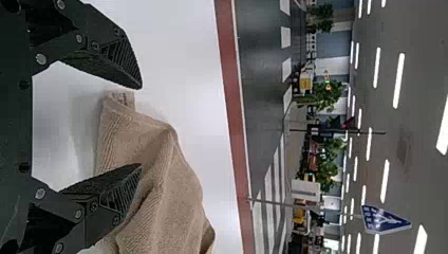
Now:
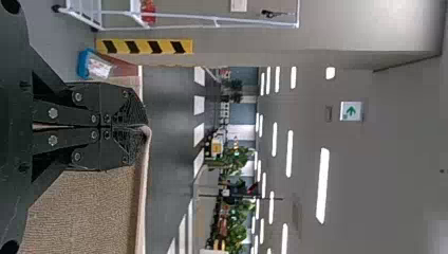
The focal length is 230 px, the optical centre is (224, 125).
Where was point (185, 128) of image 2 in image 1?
[273, 63]
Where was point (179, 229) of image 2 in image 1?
[273, 158]
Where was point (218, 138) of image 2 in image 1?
[306, 72]
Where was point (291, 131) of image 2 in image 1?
[402, 55]
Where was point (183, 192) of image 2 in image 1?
[274, 126]
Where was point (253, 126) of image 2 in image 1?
[346, 58]
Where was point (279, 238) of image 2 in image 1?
[378, 174]
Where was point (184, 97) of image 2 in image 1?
[271, 29]
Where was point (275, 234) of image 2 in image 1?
[373, 170]
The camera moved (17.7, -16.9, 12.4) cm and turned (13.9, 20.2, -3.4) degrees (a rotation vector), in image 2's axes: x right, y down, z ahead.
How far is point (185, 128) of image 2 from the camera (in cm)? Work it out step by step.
Same point in image 1: (273, 63)
Lens distortion: small
With the camera's turn undone = (273, 63) rotated by (-13.9, -20.2, 3.4) degrees = (192, 122)
Parallax in x = 192 − 185 = 7 px, too small to triangulate
Depth ≈ 544.1 cm
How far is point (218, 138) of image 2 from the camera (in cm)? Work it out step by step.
Same point in image 1: (306, 72)
Lens distortion: small
With the camera's turn undone = (306, 72) rotated by (-13.9, -20.2, 3.4) degrees = (222, 133)
Parallax in y = 133 − 138 = -5 px, too small to triangulate
Depth ≈ 910.5 cm
